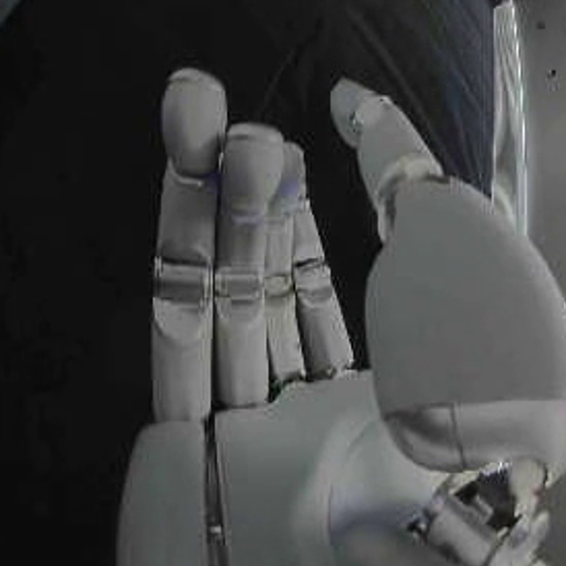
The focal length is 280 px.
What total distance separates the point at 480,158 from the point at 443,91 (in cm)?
49.6

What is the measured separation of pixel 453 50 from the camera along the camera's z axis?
41.86 inches

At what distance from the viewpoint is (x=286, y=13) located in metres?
0.588

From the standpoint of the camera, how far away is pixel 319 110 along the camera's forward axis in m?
0.669

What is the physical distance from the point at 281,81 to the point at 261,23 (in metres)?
0.133

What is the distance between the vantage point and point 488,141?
4.365ft

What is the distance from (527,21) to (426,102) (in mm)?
1754

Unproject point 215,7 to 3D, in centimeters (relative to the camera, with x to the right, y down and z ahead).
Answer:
(-18.5, -48.1, 49.9)

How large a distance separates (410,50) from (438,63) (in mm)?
268

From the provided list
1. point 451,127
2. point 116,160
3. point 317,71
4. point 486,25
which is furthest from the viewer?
point 486,25

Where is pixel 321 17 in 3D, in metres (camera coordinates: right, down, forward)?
(0.080, -0.610, 0.642)

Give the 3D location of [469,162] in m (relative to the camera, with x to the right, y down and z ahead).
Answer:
(0.975, -0.491, 1.162)

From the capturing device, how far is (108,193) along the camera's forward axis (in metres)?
0.447

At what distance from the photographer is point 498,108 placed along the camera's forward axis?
1.390 metres

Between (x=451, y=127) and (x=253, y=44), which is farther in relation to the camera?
(x=451, y=127)

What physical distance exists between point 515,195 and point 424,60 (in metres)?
0.891

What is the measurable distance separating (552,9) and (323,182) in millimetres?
2442

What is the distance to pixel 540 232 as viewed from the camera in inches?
39.99

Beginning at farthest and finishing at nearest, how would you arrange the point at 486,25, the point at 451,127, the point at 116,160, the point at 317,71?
1. the point at 486,25
2. the point at 451,127
3. the point at 317,71
4. the point at 116,160

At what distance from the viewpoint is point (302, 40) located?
2.048ft

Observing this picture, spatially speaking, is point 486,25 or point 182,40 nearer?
point 182,40

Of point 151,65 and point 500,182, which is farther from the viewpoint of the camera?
point 500,182

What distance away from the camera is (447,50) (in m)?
1.020
